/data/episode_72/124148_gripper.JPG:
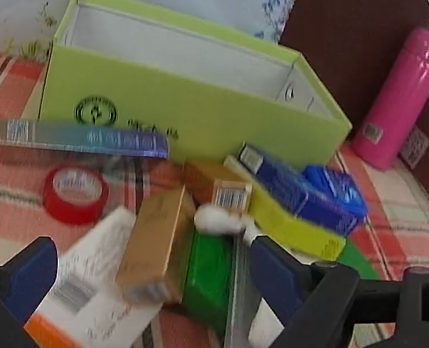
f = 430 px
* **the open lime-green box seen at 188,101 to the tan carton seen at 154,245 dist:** 0.144 m.
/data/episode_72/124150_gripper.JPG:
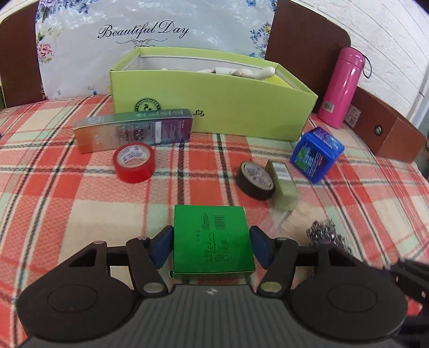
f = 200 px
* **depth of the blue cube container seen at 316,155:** 0.229 m.
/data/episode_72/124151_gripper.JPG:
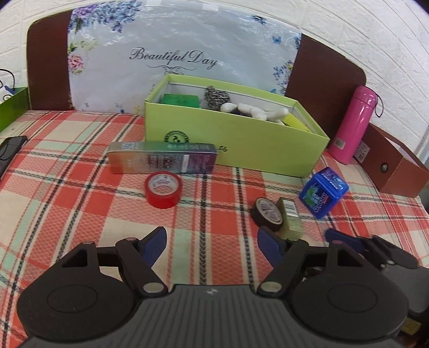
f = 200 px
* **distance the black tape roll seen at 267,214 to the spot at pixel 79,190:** 0.244 m.
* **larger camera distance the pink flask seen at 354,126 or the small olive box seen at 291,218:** The pink flask.
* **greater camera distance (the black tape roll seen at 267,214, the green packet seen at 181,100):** The green packet.
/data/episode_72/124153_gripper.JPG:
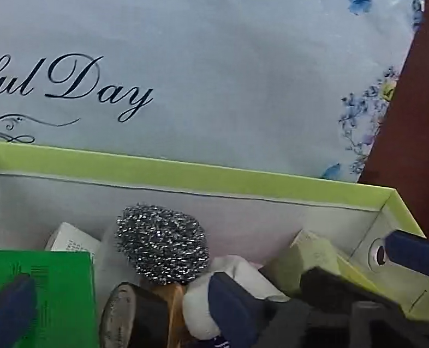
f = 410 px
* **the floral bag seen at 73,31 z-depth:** 0.180 m.
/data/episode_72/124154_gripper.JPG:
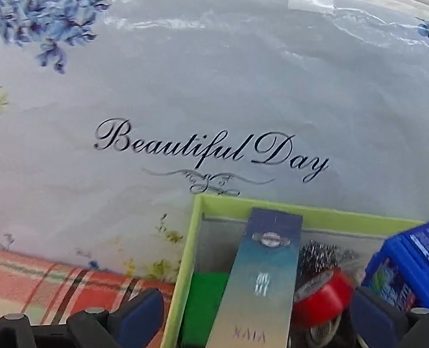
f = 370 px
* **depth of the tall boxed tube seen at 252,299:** 0.192 m.
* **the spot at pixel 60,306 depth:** 0.279 m.
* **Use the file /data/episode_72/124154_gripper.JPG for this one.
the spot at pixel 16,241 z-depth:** 0.333 m.
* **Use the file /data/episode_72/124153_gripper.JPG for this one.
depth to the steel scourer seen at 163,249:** 0.198 m.
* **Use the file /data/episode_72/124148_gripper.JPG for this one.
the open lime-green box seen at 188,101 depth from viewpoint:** 0.348 m.
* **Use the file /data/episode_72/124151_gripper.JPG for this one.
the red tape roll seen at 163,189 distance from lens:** 0.231 m.
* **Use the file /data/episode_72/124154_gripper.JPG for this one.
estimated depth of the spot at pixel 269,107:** 0.247 m.
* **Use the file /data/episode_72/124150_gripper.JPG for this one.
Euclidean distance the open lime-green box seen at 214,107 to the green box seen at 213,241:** 0.177 m.
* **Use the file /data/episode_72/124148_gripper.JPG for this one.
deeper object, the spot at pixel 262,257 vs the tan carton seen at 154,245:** The tan carton seen at 154,245.
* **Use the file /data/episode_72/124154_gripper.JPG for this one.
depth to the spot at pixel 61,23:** 0.230 m.
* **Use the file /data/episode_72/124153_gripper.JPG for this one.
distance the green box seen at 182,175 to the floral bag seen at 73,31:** 0.101 m.
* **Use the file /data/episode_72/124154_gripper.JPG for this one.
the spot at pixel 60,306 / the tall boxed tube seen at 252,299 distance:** 0.180 m.
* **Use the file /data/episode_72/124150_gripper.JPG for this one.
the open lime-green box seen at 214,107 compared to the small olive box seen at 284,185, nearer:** The small olive box.
